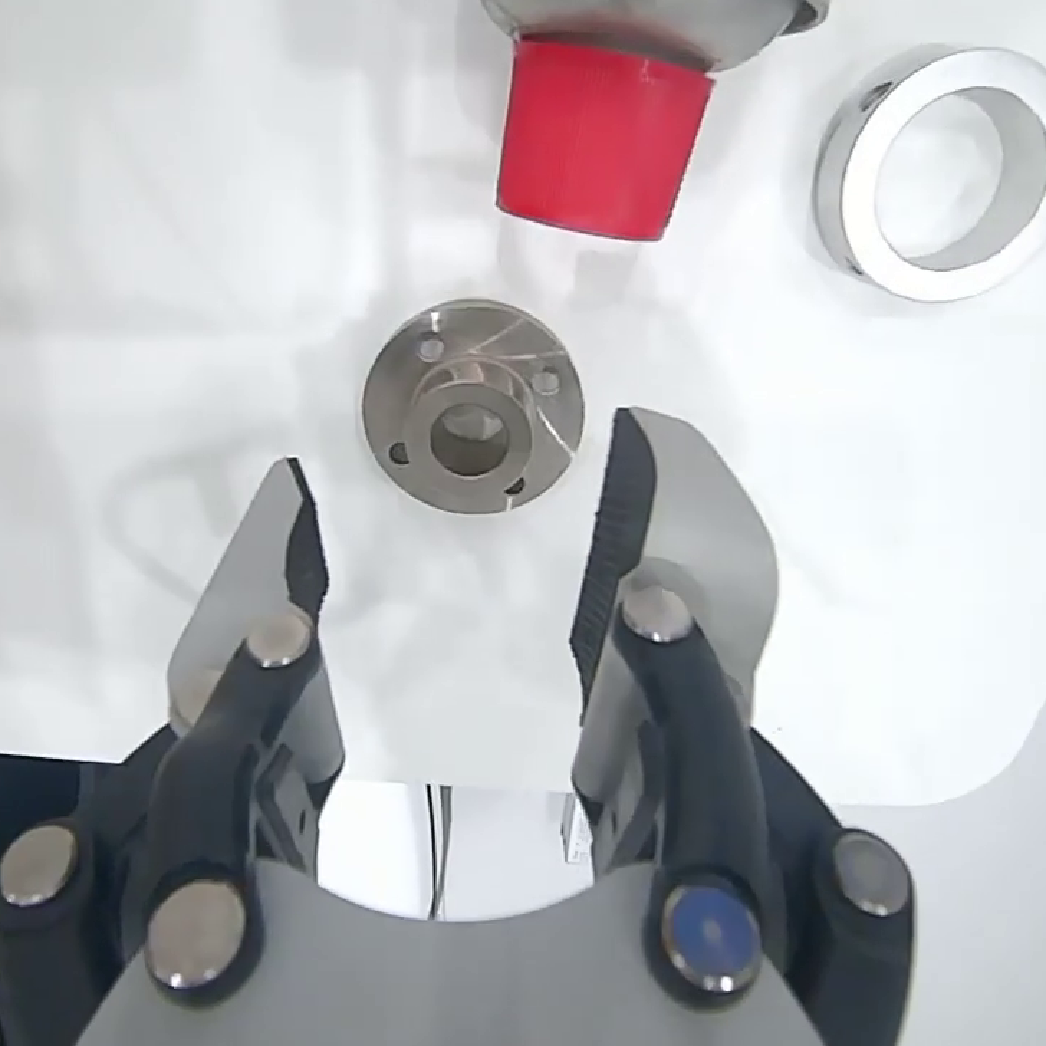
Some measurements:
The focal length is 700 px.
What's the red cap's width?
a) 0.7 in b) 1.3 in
b) 1.3 in
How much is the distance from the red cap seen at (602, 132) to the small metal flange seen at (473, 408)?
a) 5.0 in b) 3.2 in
b) 3.2 in
